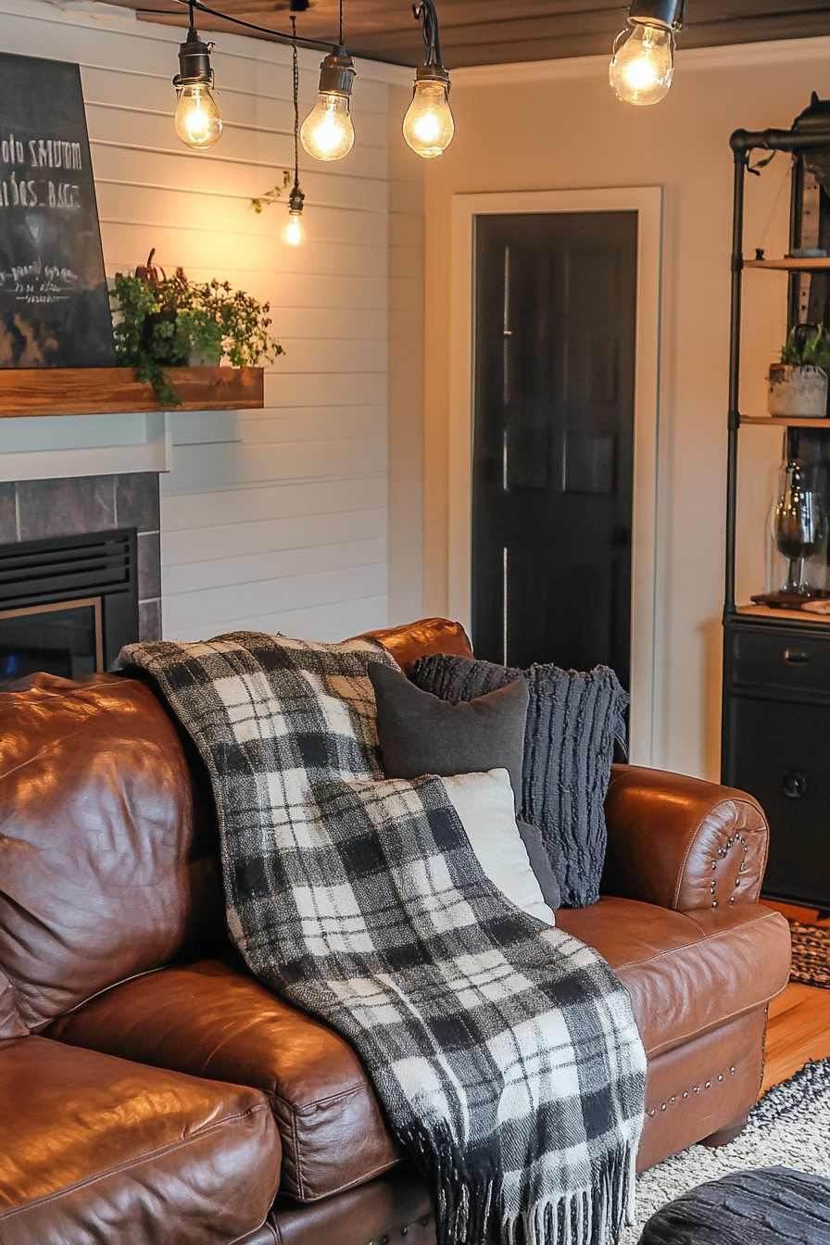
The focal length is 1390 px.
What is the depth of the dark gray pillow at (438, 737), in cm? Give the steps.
Opposite edges: (376, 726), (525, 726)
True size ≈ 29.6 cm
Size in the image = 525 - 376 = 149 px
Depth = focal length * true size / size in the image = 1390 * 29.6 / 149 = 276.1 cm
